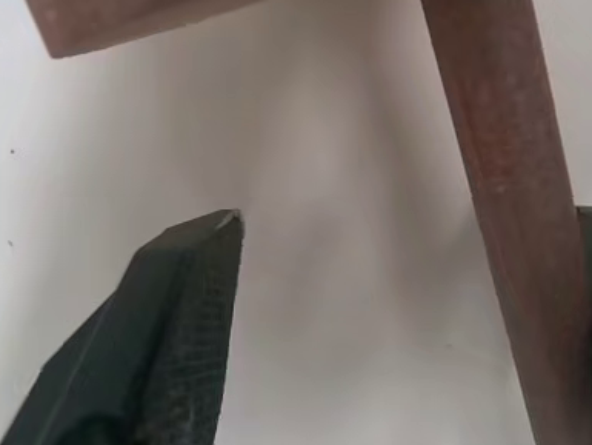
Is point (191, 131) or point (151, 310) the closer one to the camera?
point (151, 310)

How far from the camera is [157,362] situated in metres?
0.067

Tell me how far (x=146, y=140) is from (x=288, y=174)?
0.028 metres

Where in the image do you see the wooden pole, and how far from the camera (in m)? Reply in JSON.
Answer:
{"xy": [512, 267], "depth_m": 0.079}

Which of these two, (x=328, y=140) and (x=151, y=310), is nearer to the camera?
(x=151, y=310)

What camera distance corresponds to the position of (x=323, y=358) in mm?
126

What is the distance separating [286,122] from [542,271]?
58mm

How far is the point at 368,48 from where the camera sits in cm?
11.2

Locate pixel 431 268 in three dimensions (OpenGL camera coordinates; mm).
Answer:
(28, -9, -123)

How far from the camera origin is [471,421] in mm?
129

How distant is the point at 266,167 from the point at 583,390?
0.222 feet

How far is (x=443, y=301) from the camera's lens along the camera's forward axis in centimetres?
12.5

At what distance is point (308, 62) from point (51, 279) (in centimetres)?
6.7

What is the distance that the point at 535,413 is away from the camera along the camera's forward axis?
8.9cm

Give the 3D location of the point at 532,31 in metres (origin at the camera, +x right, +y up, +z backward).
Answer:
(0.029, 0.023, -0.071)

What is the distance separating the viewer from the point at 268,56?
0.113 meters

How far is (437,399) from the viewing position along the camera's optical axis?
128 mm
